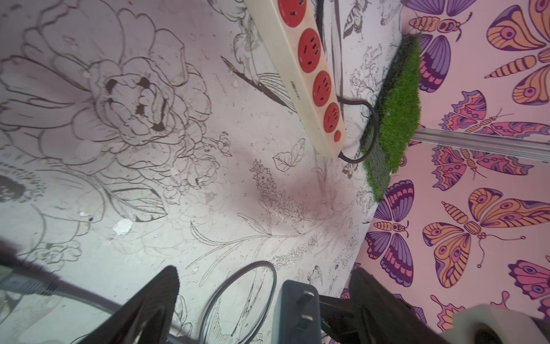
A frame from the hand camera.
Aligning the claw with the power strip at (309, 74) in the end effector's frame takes 4.6 centimetres right and 7.9 centimetres up.
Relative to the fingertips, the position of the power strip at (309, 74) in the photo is higher.
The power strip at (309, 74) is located 18.7 centimetres from the end effector's fingertips.
